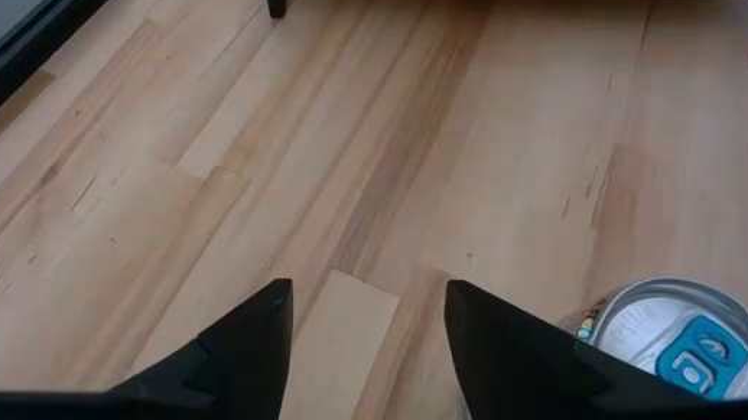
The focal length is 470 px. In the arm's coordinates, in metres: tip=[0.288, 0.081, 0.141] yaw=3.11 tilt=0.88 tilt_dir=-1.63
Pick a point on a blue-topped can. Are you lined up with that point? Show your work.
Blue-topped can: at (682, 348)
Spot straight below the gripper: (342, 407)
Gap right in the image ≈ 0.077 m
Gap up in the image ≈ -0.009 m (as if seen from straight overhead; perspective puts the point's pixel above the landing spot)
Image right, in the arm's axes = (cos(yaw), sin(yaw)) = (cos(3.11), sin(3.11)) = (-1.000, 0.032)
Image up, in the arm's axes = (-sin(yaw), cos(yaw)) = (-0.032, -1.000)
Move = gap right · image right + gap up · image up = 0.077 · (-1.000, 0.032) + (-0.009) · (-0.032, -1.000) = (-0.077, 0.011) m
New position = tip + move = (0.288, 0.081) + (-0.077, 0.011) = (0.211, 0.092) m
Length of the move = √((-0.077)² + 0.011²) = 0.078 m
Lined up (within 0.02 m)? 0.078 ≥ 0.02, so no
